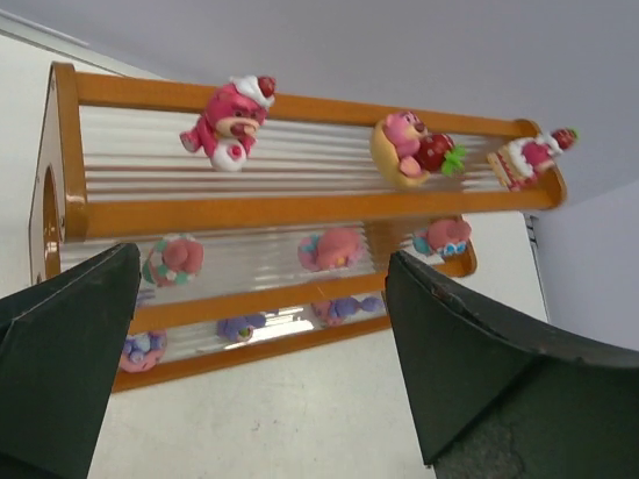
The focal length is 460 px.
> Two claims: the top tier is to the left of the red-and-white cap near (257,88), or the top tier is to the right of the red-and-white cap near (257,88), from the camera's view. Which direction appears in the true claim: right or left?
left
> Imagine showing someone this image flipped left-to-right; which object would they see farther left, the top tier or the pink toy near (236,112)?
the pink toy
